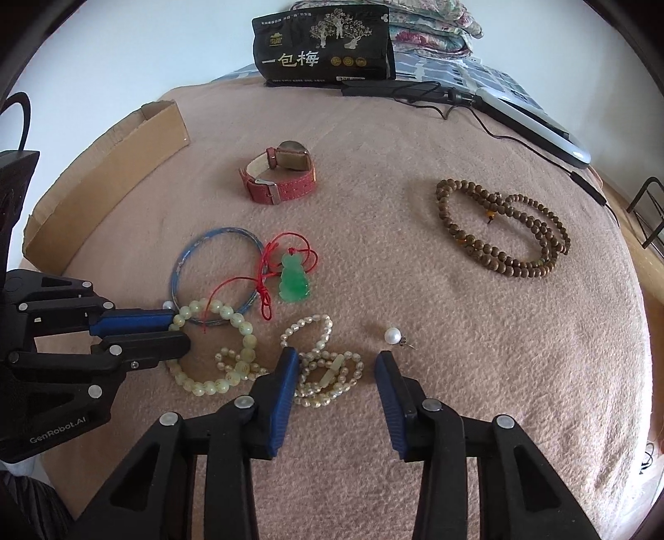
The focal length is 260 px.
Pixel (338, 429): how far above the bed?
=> ~0.0 centimeters
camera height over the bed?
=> ~12.4 centimeters
